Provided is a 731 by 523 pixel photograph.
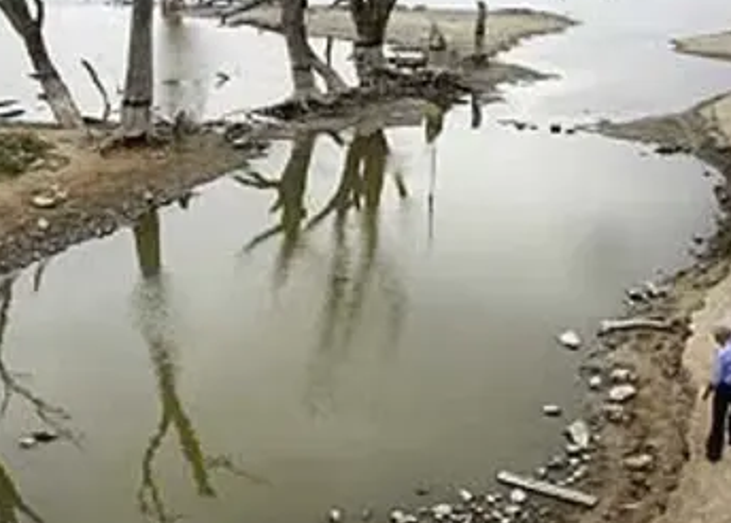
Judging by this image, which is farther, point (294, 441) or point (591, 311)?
point (591, 311)

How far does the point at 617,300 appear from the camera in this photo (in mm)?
18555

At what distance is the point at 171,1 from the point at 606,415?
175 feet

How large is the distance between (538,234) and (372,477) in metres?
10.1

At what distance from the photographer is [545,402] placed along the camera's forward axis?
14837mm

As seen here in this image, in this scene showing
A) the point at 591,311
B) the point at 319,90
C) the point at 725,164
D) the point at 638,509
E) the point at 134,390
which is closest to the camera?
the point at 638,509

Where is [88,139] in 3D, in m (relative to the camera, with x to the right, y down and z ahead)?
(-5.92, -2.61, 27.66)

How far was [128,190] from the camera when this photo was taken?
2386cm

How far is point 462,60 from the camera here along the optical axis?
44.1m

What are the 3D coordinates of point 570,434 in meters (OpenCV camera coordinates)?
(2.12, 1.80, 13.89)

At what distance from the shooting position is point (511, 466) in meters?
13.2

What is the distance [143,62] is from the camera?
85.9 feet

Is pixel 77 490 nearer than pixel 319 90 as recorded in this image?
Yes

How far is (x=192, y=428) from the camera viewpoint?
46.5 ft

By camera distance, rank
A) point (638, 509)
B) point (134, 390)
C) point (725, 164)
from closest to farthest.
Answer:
1. point (638, 509)
2. point (134, 390)
3. point (725, 164)

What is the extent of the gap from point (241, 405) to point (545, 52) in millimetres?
38601

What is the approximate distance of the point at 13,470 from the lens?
515 inches

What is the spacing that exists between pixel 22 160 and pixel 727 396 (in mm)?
15787

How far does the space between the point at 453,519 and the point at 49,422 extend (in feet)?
16.0

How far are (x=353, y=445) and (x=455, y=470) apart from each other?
116 cm

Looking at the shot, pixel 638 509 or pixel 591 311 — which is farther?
pixel 591 311

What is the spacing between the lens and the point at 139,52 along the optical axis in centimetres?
2605

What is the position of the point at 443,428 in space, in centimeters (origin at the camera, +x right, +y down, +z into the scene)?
(82, 177, 1413)
